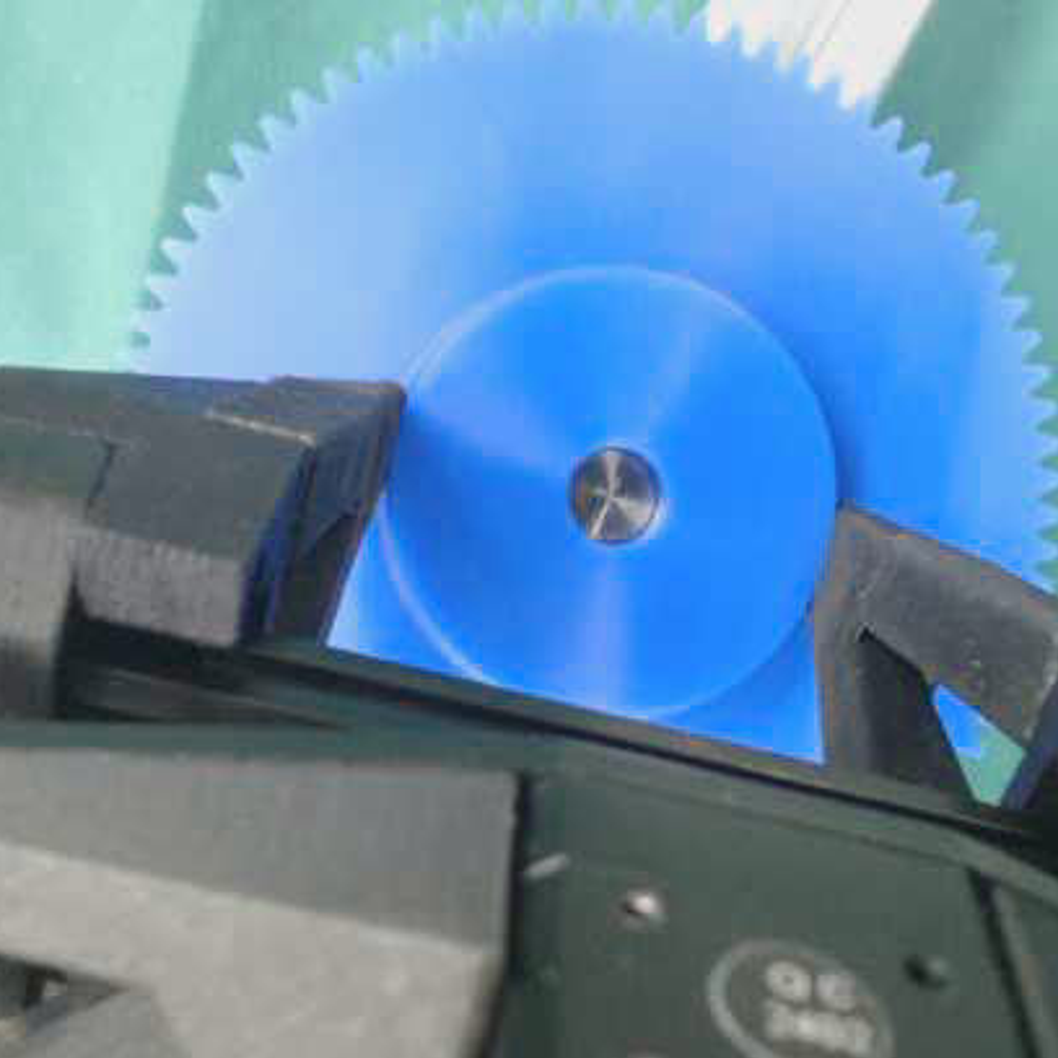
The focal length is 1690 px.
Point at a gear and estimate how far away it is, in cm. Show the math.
Position in the image: (685, 317)
Opposite edges: (395, 56), (810, 648)
Span in pixels = sqrt((810 - 395)^2 + (648 - 56)^2) = 723 px
True span: about 7.6 cm
Distance = focal length * true span / span in pixels = 1690 * 7.6 / 723 = 17.8 cm
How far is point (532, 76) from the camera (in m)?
0.171
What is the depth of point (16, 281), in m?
0.267
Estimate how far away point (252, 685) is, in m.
0.127
